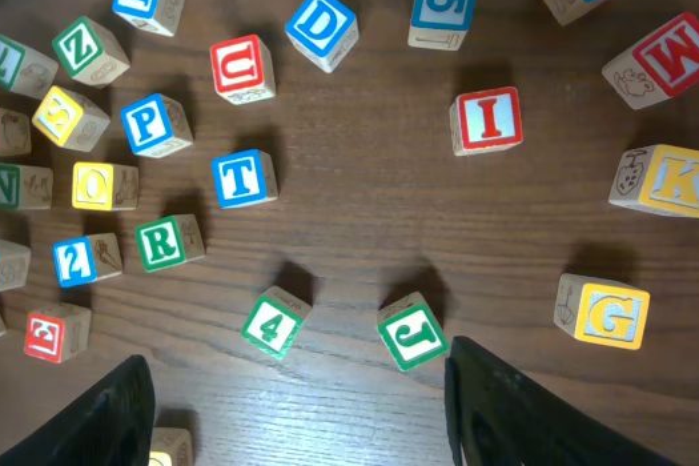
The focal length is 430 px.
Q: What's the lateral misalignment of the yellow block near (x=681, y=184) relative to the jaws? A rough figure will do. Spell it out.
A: right seven inches
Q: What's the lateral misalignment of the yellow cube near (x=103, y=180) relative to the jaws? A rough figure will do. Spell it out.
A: left five inches
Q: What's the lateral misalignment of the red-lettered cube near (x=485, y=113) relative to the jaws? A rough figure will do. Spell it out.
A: right four inches
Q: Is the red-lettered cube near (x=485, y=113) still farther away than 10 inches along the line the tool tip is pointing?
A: no
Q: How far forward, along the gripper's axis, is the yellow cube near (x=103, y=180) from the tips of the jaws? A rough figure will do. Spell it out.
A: eight inches
